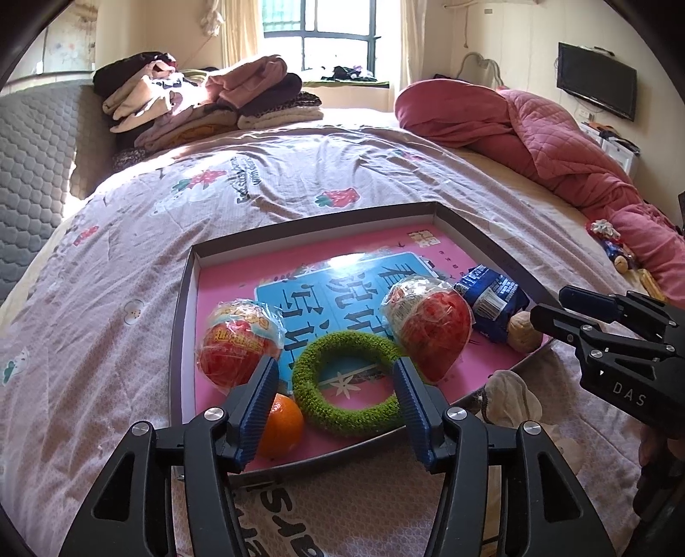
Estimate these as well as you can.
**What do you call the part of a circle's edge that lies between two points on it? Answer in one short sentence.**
It is called an arc.

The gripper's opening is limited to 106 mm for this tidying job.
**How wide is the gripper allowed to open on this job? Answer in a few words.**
Up to 106 mm

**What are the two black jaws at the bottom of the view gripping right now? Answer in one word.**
Nothing

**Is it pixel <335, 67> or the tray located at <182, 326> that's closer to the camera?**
tray located at <182, 326>

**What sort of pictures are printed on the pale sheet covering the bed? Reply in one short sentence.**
The sheet has red, strawberry-like pictures printed on it.

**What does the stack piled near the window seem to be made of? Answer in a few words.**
Soft fabric, like folded clothes

